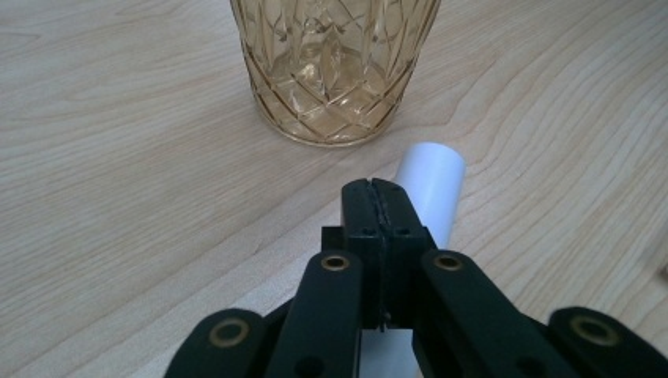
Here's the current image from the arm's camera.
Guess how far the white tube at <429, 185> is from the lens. It's roughly 4.7 inches from the lens.
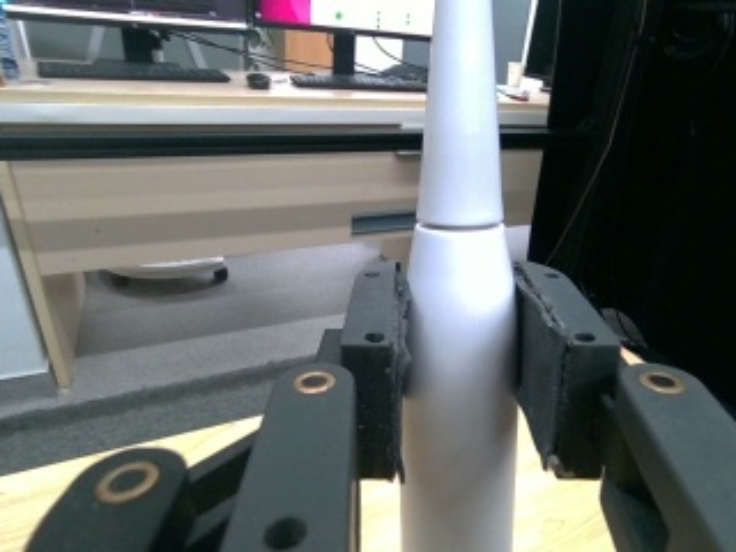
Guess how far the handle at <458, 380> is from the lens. It's roughly 3.7 inches from the lens.
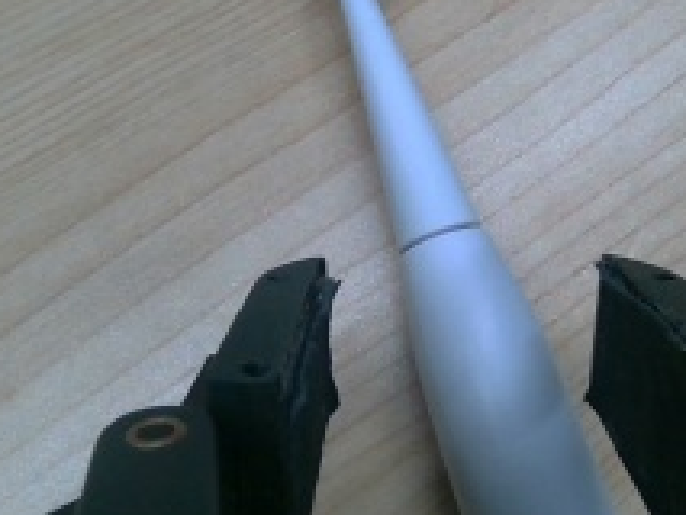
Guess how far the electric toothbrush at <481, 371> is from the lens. It's roughly 3.7 inches from the lens.
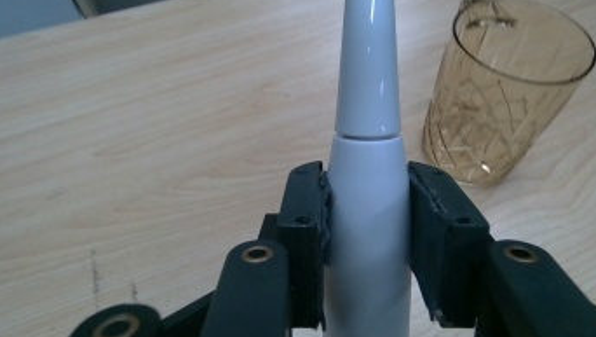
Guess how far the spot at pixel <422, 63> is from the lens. It's roughly 13.3 inches from the lens.
